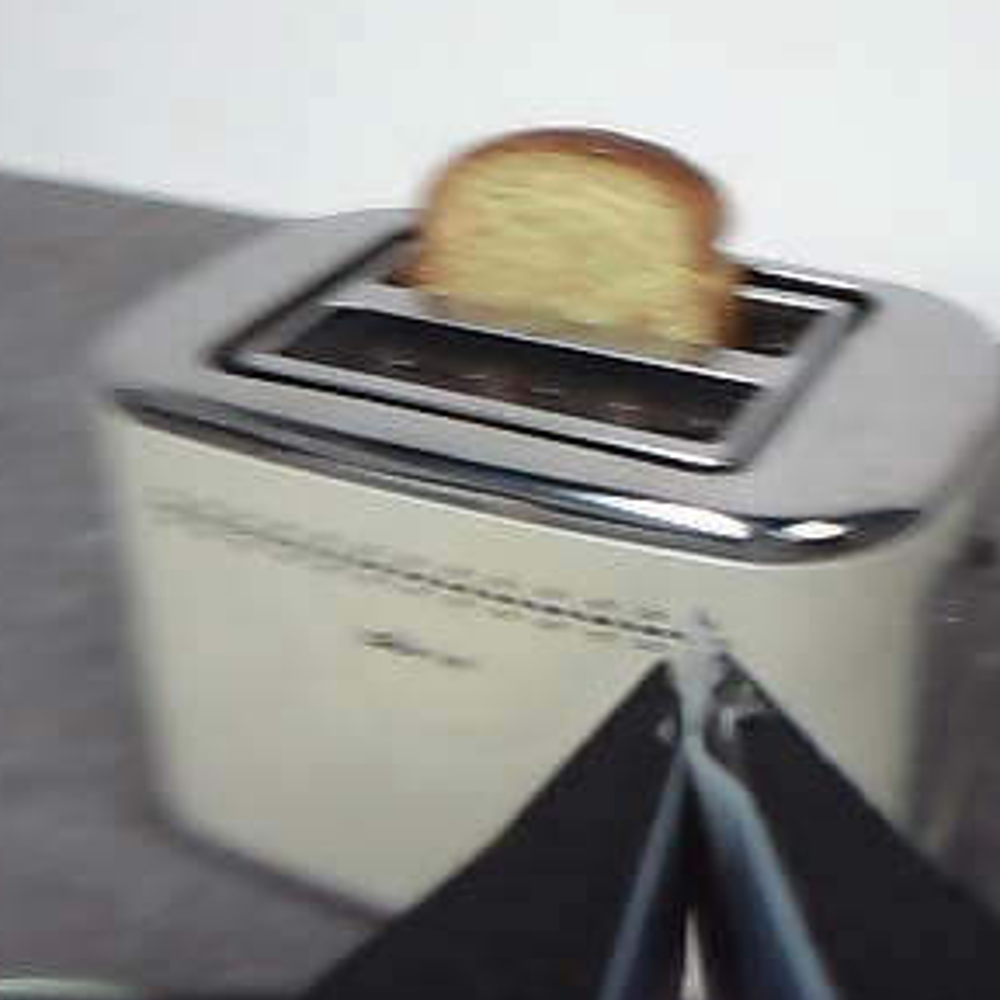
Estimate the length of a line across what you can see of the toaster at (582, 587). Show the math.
True span ~ 22.5 cm
Edge pixels: (116, 522), (924, 635)
Span in pixels = sqrt((924 - 116)**2 + (635 - 522)**2) = 816 px
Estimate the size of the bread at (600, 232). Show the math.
True span ~ 8.7 cm
Edge pixels: (428, 204), (716, 251)
Span in pixels = sqrt((716 - 428)**2 + (251 - 204)**2) = 292 px
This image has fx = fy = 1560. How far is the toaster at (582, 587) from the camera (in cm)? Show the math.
Distance from the camera = focal length * true span / span in pixels = 1560 * 22.5 / 816 = 43.0 cm
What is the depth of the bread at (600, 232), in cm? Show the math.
Distance from the camera = focal length * true span / span in pixels = 1560 * 8.7 / 292 = 46.5 cm
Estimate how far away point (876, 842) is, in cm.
9.8
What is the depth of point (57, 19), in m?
0.964
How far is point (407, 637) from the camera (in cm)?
41.0
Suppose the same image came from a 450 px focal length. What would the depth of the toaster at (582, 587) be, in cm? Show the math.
Distance from the camera = focal length * true span / span in pixels = 450 * 22.5 / 816 = 12.4 cm
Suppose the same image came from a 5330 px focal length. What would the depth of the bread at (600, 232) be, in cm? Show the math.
Distance from the camera = focal length * true span / span in pixels = 5330 * 8.7 / 292 = 158.8 cm
